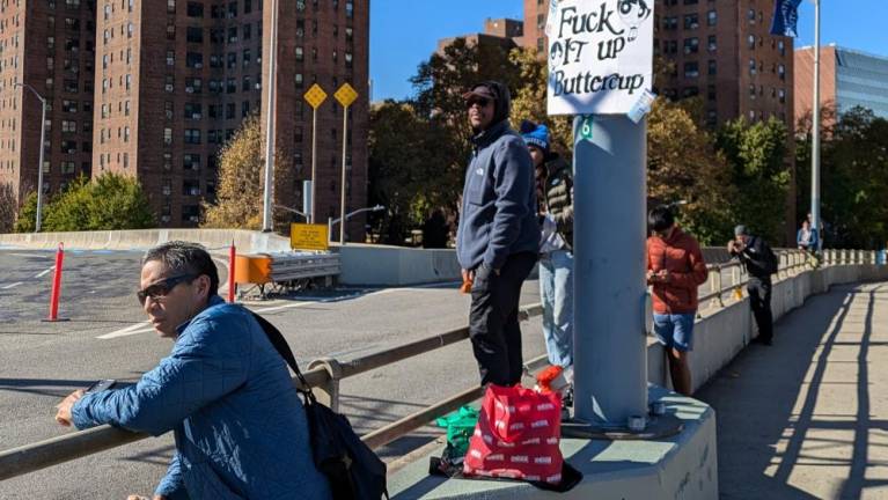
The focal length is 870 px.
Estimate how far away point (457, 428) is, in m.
3.838
